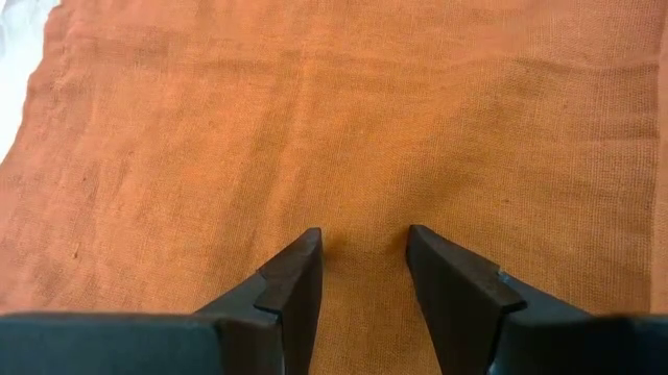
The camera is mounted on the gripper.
[request] What's the distance from the claw tips to the cloth located at (240, 123)?
[reply] about 7.3 cm
